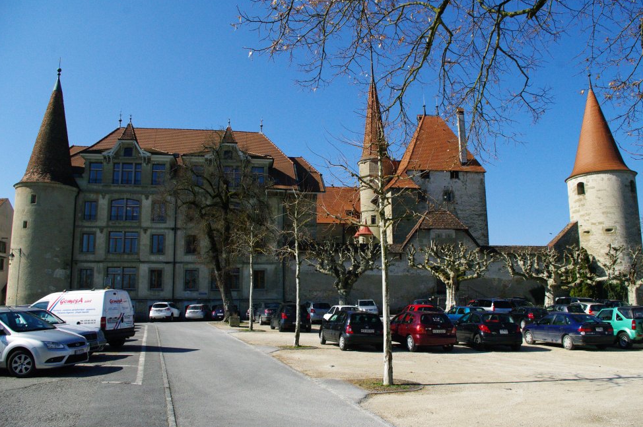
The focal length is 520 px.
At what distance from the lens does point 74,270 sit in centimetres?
4497

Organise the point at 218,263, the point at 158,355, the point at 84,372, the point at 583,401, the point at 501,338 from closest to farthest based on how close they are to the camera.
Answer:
the point at 583,401 < the point at 84,372 < the point at 158,355 < the point at 501,338 < the point at 218,263

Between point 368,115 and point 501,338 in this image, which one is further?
point 501,338

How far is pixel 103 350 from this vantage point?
17.6 metres

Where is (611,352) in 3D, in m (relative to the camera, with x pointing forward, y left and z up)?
(19.48, -10.83, -5.20)

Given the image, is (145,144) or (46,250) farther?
(145,144)

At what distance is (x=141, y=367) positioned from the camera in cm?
1351

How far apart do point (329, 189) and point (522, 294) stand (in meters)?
26.2

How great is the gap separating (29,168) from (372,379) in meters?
42.3

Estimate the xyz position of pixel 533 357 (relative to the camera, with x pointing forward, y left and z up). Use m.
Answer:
(17.61, -7.16, -4.85)

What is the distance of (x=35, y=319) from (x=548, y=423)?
1179cm

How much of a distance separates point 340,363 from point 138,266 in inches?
1375

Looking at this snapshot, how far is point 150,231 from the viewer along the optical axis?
46.6 metres

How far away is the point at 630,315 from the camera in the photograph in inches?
820

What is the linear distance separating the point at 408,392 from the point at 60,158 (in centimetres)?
4328

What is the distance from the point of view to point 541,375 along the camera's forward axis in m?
13.0

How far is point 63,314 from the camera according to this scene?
17.3 m

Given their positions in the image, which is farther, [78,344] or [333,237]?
[333,237]

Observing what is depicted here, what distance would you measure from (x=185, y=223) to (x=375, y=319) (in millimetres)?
29529

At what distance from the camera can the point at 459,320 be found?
73.5 feet

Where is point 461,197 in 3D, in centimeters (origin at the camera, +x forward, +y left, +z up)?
(5558, -1484, 168)

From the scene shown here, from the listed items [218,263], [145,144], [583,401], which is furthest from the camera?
[145,144]

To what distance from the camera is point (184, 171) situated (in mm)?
38554
